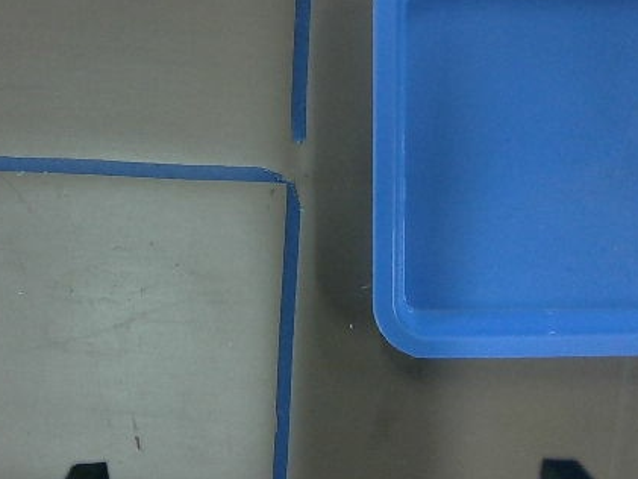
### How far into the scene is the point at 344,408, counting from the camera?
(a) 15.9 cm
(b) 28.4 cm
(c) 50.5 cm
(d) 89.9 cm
c

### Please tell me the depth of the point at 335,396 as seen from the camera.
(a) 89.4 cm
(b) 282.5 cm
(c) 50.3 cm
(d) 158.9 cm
c

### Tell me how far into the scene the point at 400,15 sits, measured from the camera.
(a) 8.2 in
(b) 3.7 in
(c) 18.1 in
c

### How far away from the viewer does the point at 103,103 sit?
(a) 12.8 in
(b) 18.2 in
b

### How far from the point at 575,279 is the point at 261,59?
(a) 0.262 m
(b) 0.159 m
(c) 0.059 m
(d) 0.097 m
a

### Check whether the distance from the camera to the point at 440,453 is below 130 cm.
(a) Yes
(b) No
a

